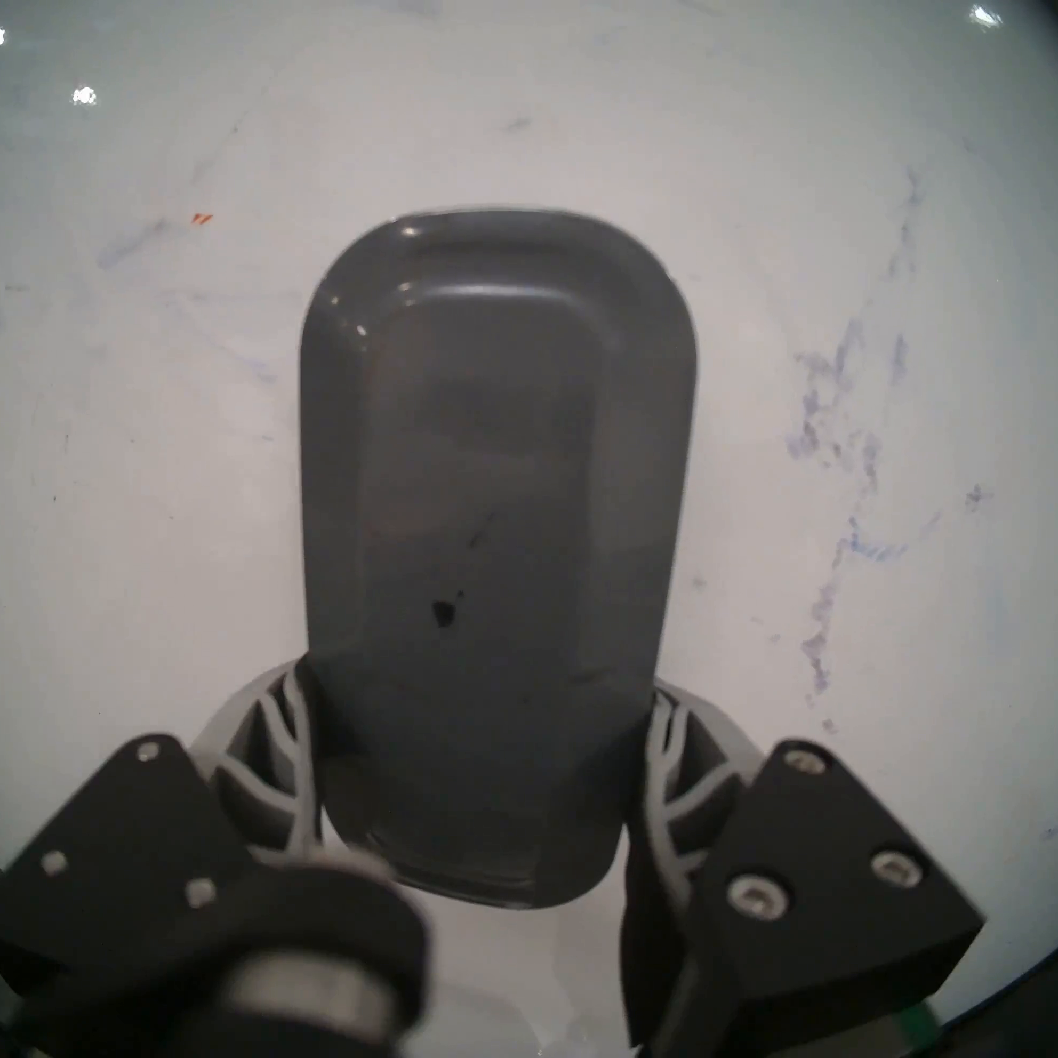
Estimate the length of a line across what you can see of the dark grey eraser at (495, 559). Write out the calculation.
Actual span ≈ 5.9 cm
Edges: (303, 556), (673, 562)
Span in the image = √((673 − 303)² + (562 − 556)²) = 370 px
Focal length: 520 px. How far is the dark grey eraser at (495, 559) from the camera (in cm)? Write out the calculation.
Depth = focal length × actual span / span in the image = 520 × 5.9 / 370 = 8.3 cm
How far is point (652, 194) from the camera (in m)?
0.08
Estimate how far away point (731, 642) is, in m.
0.10
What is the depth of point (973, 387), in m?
0.07
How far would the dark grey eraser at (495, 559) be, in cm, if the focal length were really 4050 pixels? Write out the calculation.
Depth = focal length × actual span / span in the image = 4050 × 5.9 / 370 = 64.6 cm
